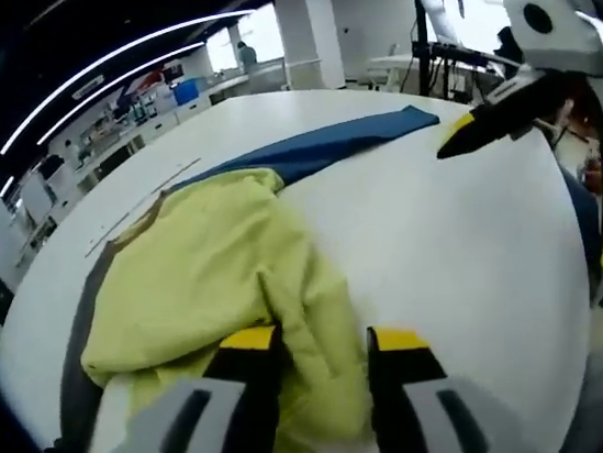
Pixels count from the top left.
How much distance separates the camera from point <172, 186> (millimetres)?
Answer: The depth is 325 millimetres.
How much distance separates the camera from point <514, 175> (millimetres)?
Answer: The depth is 184 millimetres.
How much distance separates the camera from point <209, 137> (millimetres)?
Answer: The depth is 496 millimetres.
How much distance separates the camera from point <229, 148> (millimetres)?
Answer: The depth is 391 millimetres.
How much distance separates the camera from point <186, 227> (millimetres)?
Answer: The depth is 229 millimetres.
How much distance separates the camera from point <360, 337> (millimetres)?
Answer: The depth is 119 millimetres.
